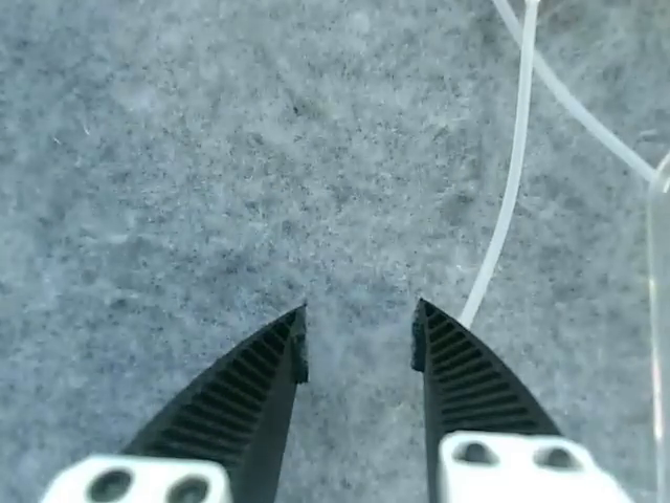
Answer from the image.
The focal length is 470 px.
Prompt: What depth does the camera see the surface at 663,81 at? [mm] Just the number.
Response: 132

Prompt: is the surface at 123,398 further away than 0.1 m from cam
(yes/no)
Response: Yes.

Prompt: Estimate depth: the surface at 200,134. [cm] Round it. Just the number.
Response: 14

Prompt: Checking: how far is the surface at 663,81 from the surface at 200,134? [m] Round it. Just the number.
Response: 0.13

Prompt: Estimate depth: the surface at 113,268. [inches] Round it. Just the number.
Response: 5

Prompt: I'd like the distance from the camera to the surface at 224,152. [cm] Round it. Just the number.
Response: 14

